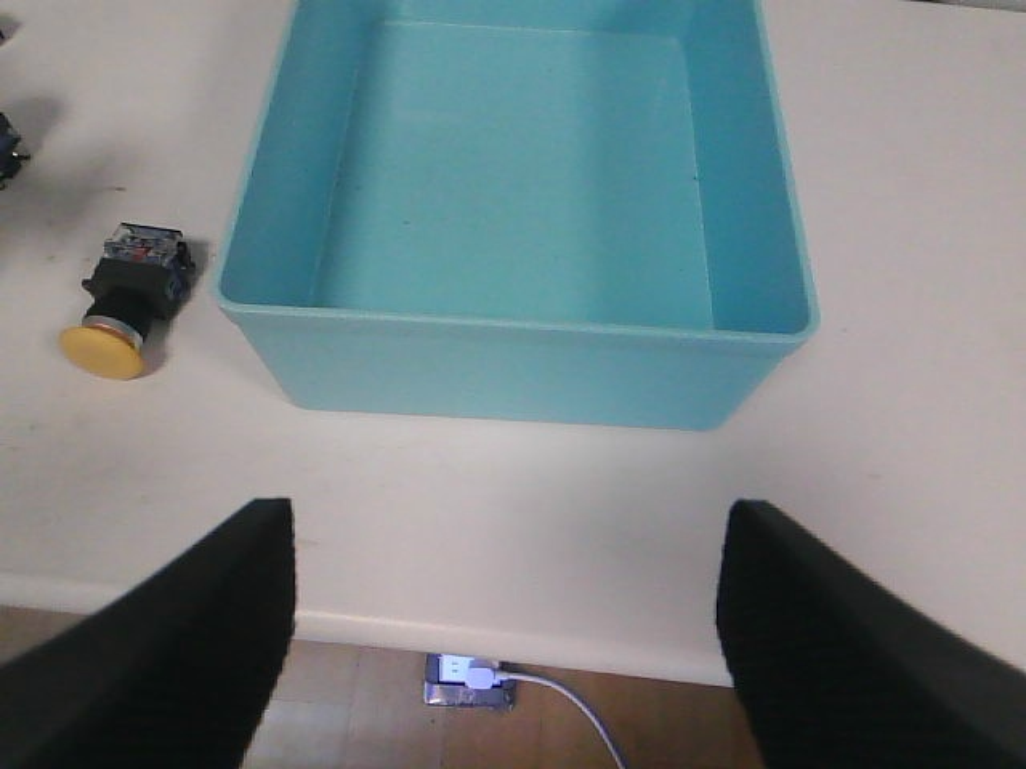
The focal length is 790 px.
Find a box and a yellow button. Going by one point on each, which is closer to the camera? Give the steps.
Box: at (518, 209), depth: about 46.7 cm
Yellow button: at (105, 353), depth: about 38.3 cm
Depths: 38.3 < 46.7
Answer: yellow button
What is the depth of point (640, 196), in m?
0.478
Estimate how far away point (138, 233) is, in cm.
41.3
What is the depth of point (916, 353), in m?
0.434
